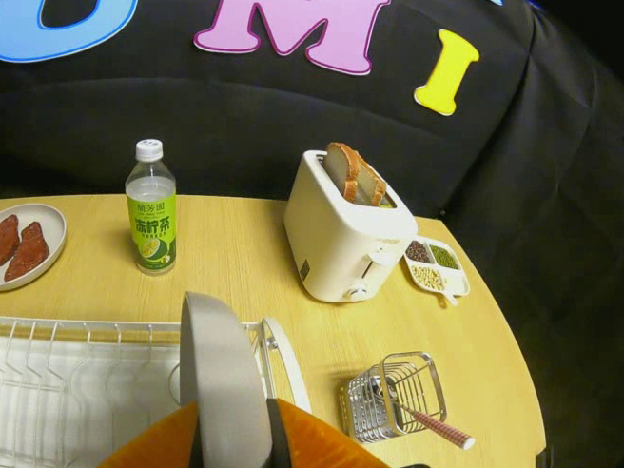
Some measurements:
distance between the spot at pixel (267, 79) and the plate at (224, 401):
56.6cm
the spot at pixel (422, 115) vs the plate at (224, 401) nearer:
the plate at (224, 401)
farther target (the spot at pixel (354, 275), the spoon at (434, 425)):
the spot at pixel (354, 275)
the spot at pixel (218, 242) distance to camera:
49.0cm
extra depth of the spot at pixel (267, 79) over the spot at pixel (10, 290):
21.8cm
